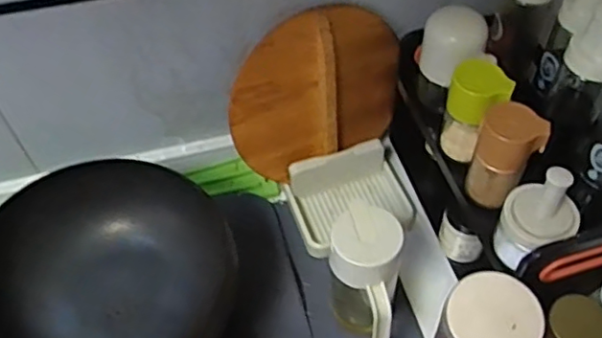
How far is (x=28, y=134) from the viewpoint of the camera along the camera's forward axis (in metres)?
0.83

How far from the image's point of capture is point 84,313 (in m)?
0.72

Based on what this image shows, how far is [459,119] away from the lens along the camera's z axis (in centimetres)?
67.6

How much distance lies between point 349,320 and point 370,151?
23.7cm

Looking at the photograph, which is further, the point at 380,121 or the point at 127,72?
the point at 380,121

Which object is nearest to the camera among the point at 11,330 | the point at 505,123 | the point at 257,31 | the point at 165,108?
the point at 505,123

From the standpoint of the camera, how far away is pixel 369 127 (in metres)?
0.90

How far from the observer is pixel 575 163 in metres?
0.67

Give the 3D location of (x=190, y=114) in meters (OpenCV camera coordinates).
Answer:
(-0.152, -0.076, 0.861)

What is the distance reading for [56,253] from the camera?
2.350ft

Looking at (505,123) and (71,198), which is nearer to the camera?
(505,123)

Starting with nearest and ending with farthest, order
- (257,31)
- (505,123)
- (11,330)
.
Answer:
1. (505,123)
2. (11,330)
3. (257,31)

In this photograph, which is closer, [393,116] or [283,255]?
[283,255]

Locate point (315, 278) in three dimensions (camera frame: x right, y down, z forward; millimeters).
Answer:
(21, 148, 811)

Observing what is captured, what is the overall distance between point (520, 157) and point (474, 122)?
0.215 feet

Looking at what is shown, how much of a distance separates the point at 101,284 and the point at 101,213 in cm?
8.5

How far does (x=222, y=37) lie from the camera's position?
2.535ft

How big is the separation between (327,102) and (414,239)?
0.771ft

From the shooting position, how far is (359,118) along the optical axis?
881mm

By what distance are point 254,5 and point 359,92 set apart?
20.0 centimetres

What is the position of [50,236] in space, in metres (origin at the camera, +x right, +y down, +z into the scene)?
(-0.283, 0.078, 0.713)

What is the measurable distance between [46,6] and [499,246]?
0.55 meters

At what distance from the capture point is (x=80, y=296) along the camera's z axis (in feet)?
2.36
